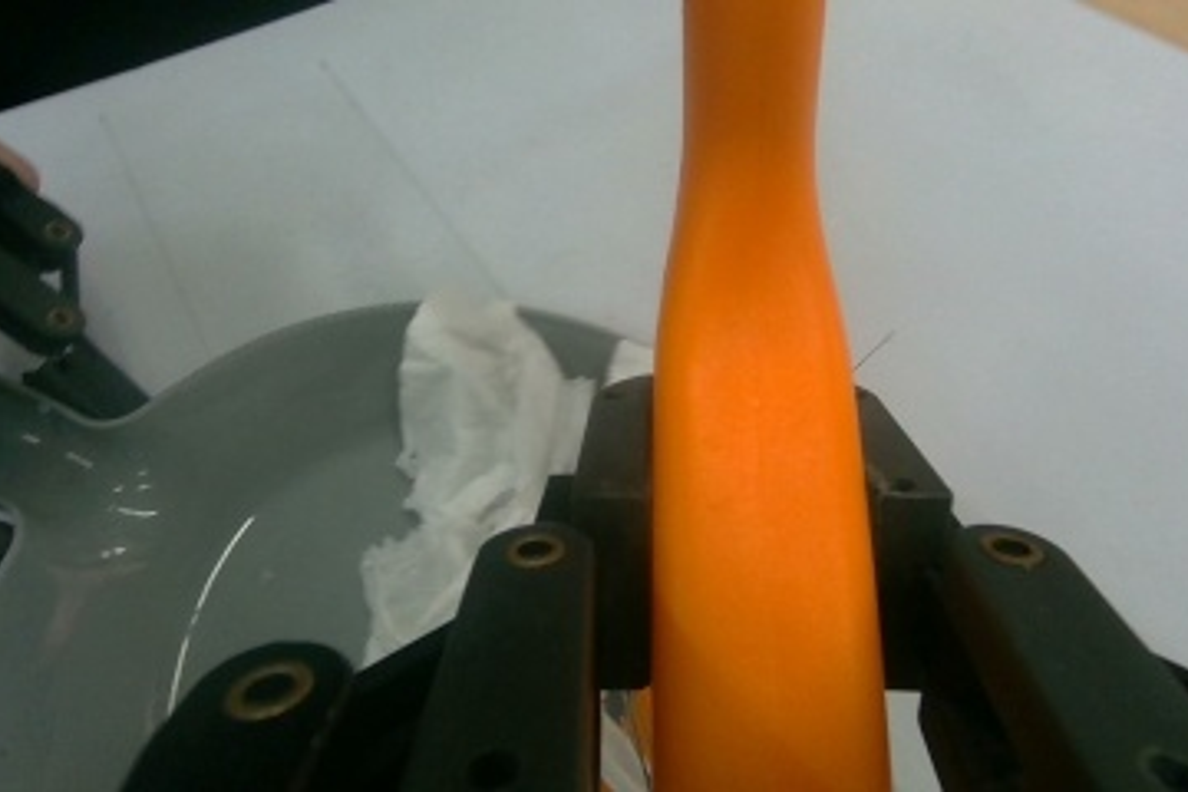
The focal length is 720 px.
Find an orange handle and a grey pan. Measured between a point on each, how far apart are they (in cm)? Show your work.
Orange handle: pixel (767, 628), depth ≈ 6.9 cm
Grey pan: pixel (202, 509), depth ≈ 20.4 cm
Gap across the image ≈ 14.2 cm
Depth gap = 20.4 − 6.9 = 13.5 cm
Total distance = √(gap across the image² + depth gap²) = √(14.2² + 13.5²) = 19.6 cm
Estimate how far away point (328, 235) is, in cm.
26.8
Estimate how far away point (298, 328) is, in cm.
22.2
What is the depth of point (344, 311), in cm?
24.4
